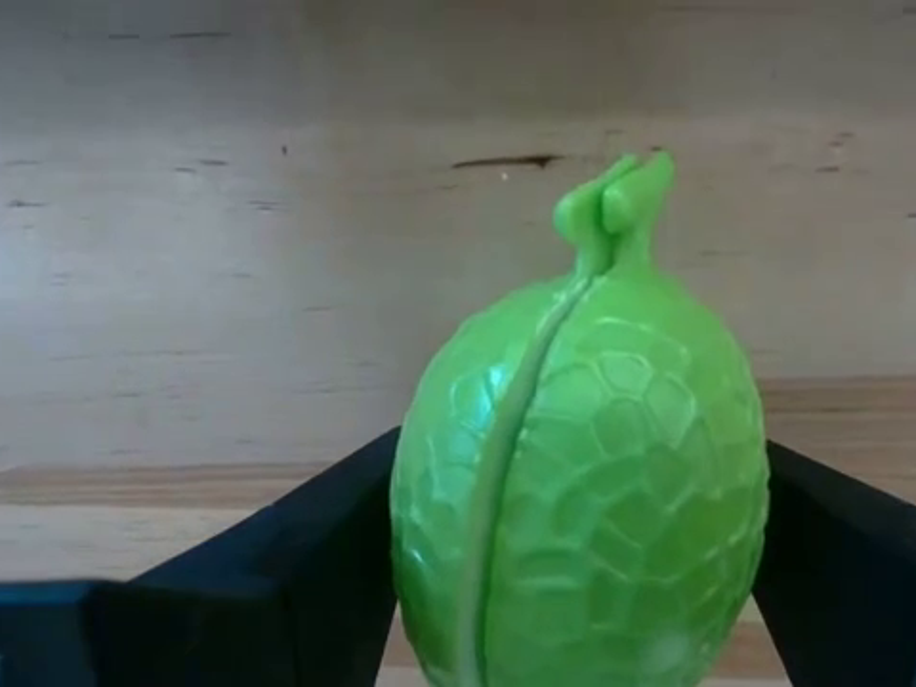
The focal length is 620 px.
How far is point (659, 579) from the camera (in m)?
0.070
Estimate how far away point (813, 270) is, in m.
0.104
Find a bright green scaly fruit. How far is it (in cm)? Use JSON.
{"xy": [579, 506], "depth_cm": 6.8}
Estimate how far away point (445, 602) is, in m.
0.072
